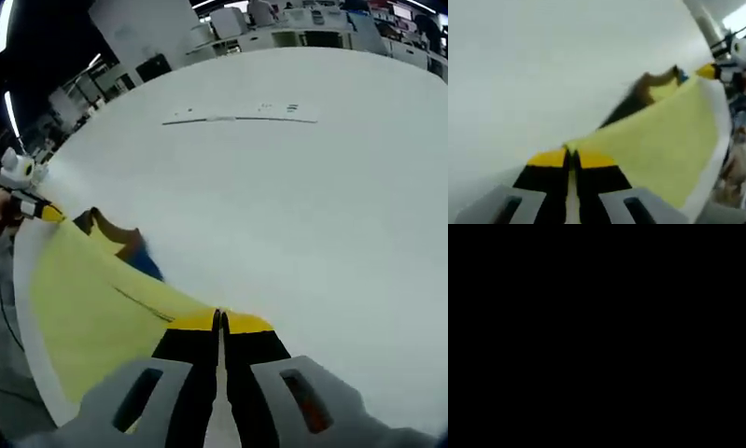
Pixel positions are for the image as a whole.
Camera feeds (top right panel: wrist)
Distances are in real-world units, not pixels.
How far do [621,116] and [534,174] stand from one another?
4.43 inches

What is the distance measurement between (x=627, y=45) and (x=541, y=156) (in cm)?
18.7

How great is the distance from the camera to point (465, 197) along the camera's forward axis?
8.0 centimetres

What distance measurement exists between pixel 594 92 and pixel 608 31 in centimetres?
9.5

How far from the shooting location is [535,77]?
0.131m

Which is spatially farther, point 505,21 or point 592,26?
point 592,26

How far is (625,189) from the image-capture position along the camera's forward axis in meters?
0.076

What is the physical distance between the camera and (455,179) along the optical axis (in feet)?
0.258

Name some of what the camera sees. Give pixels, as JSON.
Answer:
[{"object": "soft yellow fabric garment", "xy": [663, 139]}]

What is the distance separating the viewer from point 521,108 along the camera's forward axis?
12.0cm

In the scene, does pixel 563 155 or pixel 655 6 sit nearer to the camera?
pixel 563 155

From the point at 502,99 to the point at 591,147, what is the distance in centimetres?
8.5

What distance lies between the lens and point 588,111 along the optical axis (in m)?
0.156

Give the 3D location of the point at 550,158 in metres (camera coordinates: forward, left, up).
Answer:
(0.102, 0.030, -0.032)

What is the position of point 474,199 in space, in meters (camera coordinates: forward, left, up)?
(0.084, 0.086, -0.074)

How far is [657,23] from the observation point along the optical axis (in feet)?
0.991

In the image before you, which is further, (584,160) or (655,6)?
(655,6)

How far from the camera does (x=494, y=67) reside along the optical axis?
0.111 meters
